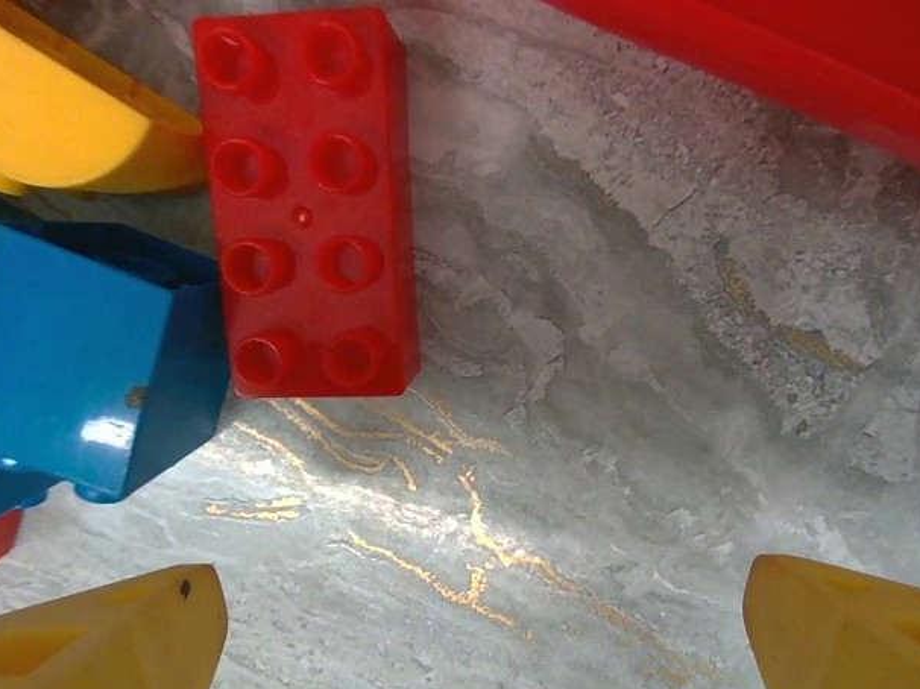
Increasing the gripper's distance from the red eight-stud brick near 307,198 requires a lateral move to the right.
The red eight-stud brick near 307,198, as compared with the blue brick near 82,364, is found further to the right in the image.
